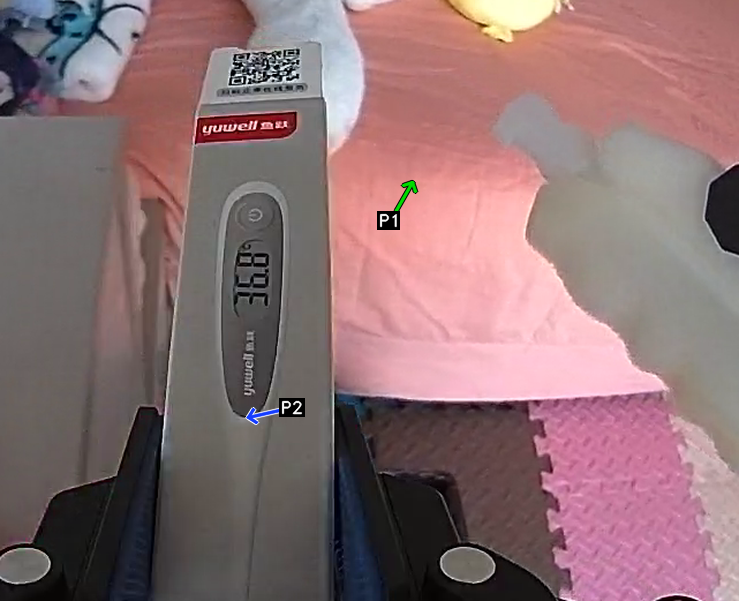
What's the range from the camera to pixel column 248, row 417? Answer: 108 mm
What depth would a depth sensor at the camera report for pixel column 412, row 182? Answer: 797 mm
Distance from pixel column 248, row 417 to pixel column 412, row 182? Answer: 709 mm
